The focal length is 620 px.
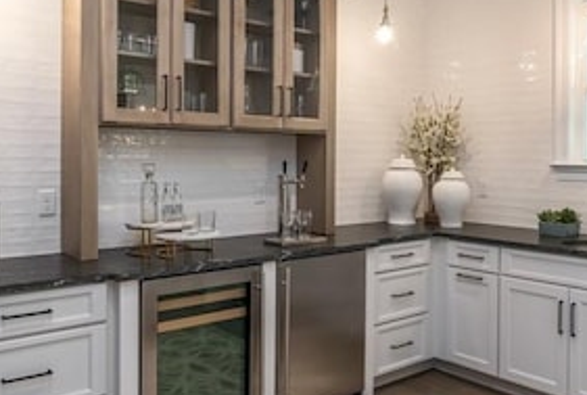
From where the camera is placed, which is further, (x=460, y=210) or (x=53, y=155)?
(x=460, y=210)

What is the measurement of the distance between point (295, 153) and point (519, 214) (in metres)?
1.50

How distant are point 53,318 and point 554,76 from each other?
305 cm

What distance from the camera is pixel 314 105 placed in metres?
3.48

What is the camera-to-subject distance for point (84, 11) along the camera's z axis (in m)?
2.71

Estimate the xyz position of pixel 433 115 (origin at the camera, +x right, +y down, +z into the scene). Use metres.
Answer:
(0.96, -0.56, 4.14)

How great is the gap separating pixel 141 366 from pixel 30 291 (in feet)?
1.74

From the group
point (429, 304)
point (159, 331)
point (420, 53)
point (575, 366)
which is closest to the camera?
point (159, 331)

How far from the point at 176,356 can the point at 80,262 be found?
579 mm

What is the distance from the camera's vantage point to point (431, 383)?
3693 millimetres

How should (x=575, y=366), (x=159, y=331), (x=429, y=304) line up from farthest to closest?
(x=429, y=304)
(x=575, y=366)
(x=159, y=331)

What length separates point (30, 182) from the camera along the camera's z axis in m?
2.87

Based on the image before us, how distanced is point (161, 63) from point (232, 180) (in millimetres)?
893

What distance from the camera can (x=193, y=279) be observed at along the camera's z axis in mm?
2690

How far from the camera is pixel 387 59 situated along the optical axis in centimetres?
426

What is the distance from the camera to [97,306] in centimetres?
251

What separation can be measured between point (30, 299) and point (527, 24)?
3.22 m

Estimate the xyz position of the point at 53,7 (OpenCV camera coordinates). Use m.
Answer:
(-1.10, -0.89, 2.88)

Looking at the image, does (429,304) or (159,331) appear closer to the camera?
(159,331)

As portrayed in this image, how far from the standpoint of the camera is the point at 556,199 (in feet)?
12.2

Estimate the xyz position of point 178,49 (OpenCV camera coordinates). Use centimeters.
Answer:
(-53, -71, 291)

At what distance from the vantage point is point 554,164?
368 cm

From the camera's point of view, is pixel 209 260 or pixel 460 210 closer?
pixel 209 260
